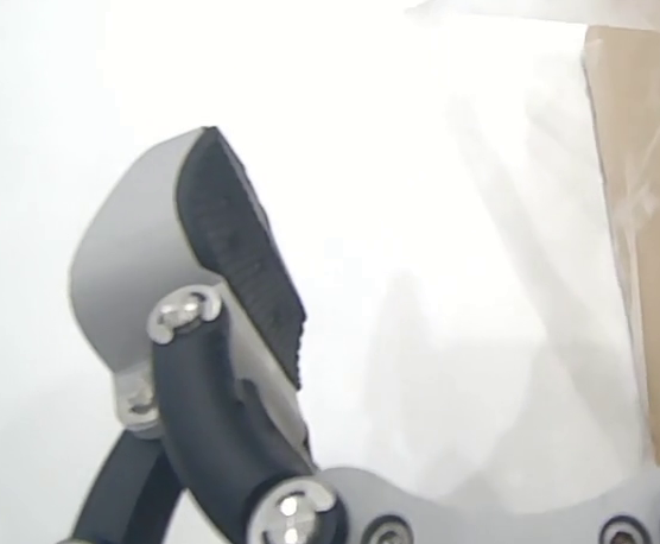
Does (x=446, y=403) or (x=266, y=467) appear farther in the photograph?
(x=446, y=403)

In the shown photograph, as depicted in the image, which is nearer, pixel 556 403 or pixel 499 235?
pixel 556 403

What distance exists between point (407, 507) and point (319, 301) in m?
0.169

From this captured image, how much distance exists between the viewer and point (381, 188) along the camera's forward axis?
255 mm

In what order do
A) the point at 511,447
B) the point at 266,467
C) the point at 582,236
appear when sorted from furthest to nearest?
the point at 582,236, the point at 511,447, the point at 266,467

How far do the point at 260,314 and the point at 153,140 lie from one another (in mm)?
197

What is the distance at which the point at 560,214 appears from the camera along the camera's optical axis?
0.237 m

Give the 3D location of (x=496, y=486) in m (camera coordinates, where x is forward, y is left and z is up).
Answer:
(0.197, -0.055, -0.071)

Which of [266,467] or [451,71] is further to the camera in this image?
[451,71]

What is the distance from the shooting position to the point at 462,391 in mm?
212

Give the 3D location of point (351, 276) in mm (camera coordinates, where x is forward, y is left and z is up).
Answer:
(239, -9, -2)

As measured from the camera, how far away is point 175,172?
0.104 m

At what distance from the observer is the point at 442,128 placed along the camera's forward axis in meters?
0.265

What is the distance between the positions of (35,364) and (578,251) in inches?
8.12

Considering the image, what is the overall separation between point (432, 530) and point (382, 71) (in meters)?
0.256

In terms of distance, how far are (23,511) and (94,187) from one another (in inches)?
4.79

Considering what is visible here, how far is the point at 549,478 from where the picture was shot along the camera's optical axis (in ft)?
0.639

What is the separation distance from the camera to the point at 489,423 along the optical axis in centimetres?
20.6

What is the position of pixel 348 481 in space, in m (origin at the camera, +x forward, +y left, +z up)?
(0.072, -0.003, -0.024)

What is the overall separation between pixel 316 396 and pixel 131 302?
5.11 inches

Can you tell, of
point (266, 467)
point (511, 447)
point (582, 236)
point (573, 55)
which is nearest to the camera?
point (266, 467)

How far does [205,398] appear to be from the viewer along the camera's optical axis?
86 mm

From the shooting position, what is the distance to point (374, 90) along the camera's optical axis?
0.281 meters
